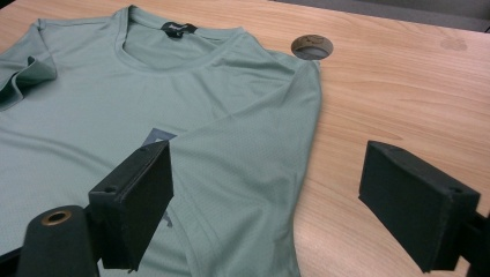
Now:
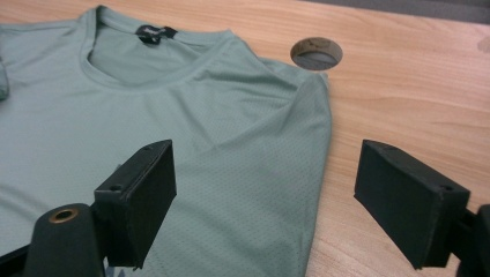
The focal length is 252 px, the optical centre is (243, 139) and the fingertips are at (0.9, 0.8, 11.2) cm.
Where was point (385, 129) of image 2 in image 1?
[363, 104]
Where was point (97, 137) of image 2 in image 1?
[134, 109]
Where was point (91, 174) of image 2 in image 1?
[130, 136]
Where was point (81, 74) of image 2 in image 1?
[117, 60]
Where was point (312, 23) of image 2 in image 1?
[310, 24]
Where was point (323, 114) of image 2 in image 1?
[314, 91]
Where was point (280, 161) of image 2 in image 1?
[281, 125]
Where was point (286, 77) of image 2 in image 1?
[286, 64]
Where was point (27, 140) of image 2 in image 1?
[76, 110]
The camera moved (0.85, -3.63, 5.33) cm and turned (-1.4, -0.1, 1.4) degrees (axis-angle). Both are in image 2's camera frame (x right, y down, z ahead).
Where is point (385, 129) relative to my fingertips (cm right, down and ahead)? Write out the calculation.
Match in image 1: (363, 104)
Lens distortion: small
Corrected for the turn = (363, 104) rotated by (1.4, 0.1, -1.4) degrees = (363, 95)
Shift in y = 95 - 129 = -34 px
Pixels from centre = 95 - 139 = -44 px
Depth = (focal length * move down - pixels from centre * move ahead) / shift = (252 * (-3.63) - (-44) * 5.33) / (-34) = (-914.76 - (-234.52)) / (-34) = -680.24 / (-34) = 20.0 cm
Right of the camera = (x - centre x) * depth / focal length = (385 - 243) * 20.0 / 252 = 11.3 cm
Down from the camera = (y - centre y) * depth / focal length = (129 - 139) * 20.0 / 252 = -0.8 cm
From the fingertips = (right, down, depth) - fingertips = (11.3, -0.8, 20.0) - (0.9, 0.8, 11.2) = (10.4, -1.6, 8.8) cm
Would closing now pinch that exact spot? no
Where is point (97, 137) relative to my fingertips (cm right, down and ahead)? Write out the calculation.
Match in image 1: (134, 109)
Lens distortion: small
Corrected for the turn = (134, 109) rotated by (1.4, 0.1, -1.4) degrees = (133, 105)
Shift in x = 133 - 97 = 36 px
Pixels from centre = 133 - 243 = -110 px
Depth = (focal length * move right - pixels from centre * move ahead) / shift = (252 * 0.85 - (-110) * 5.33) / 36 = (214.2 - (-586.3)) / 36 = 800.5 / 36 = 22.2 cm
Right of the camera ~ -13.0 cm
Down from the camera ~ -0.1 cm
From the fingertips = (right, down, depth) - fingertips = (-13.0, -0.1, 22.2) - (0.9, 0.8, 11.2) = (-13.9, -0.9, 11.0) cm
Would closing now pinch that exact spot? no
